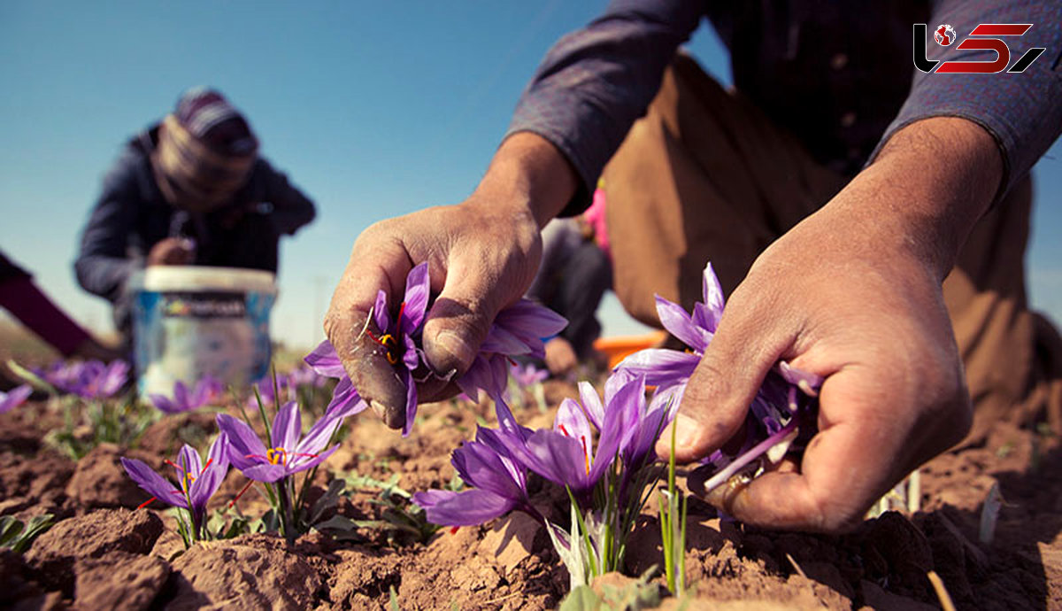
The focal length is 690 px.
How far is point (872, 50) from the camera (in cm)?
122.1
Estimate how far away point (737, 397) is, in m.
0.554
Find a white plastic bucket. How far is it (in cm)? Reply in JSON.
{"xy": [200, 325], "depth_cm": 136.7}
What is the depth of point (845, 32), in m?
1.211
